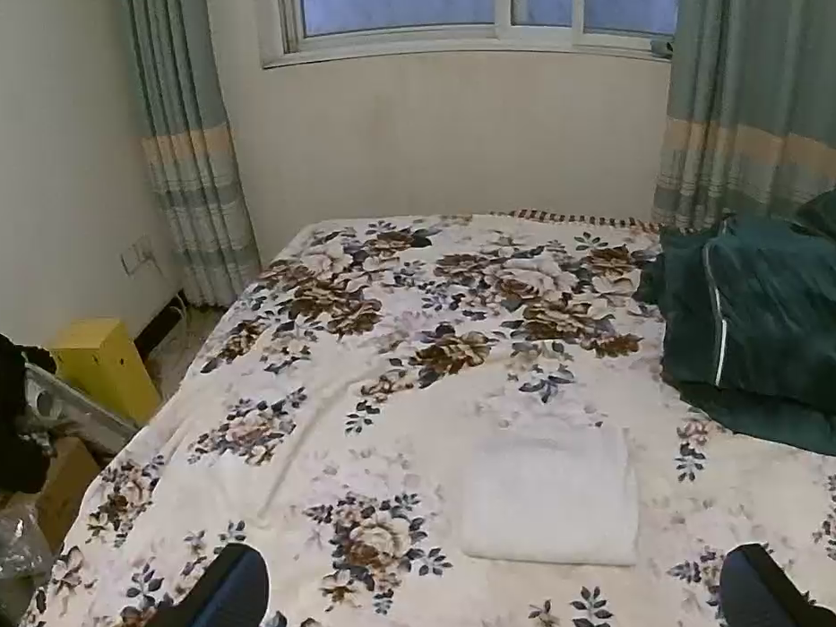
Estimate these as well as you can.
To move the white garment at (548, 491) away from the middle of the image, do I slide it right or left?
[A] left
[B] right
[B]
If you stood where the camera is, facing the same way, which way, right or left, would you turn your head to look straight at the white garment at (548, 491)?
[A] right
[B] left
[A]
